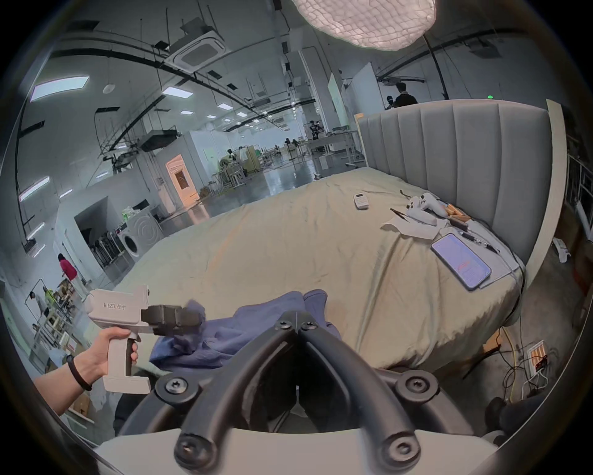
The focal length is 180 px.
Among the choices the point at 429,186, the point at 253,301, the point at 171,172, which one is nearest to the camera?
the point at 253,301

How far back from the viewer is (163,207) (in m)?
6.107

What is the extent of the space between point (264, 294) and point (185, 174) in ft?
25.955

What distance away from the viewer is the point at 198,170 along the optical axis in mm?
6118

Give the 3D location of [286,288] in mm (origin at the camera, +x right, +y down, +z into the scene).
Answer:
(-24, 125, 415)

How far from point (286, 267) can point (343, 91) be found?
4355mm

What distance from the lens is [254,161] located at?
6387mm

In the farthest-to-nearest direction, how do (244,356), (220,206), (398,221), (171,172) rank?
1. (171,172)
2. (220,206)
3. (398,221)
4. (244,356)

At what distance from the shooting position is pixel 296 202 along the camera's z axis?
0.902 meters

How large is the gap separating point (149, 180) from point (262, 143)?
514.0cm

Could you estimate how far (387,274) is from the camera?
35.2cm

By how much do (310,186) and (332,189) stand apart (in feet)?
0.717

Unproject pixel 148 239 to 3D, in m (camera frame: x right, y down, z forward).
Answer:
(-2.483, 0.031, 2.254)

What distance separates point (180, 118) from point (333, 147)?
635.9 centimetres

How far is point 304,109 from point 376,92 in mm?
4969

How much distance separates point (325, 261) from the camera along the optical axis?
45.7 cm

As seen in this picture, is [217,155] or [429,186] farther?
[217,155]

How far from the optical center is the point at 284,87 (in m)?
5.544

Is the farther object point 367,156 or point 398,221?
point 367,156

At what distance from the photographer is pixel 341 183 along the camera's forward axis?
951 millimetres

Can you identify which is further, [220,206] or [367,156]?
[220,206]

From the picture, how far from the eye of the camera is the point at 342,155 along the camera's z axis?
4845 mm

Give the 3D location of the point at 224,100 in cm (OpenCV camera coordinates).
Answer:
(-299.6, -562.8, 539.2)
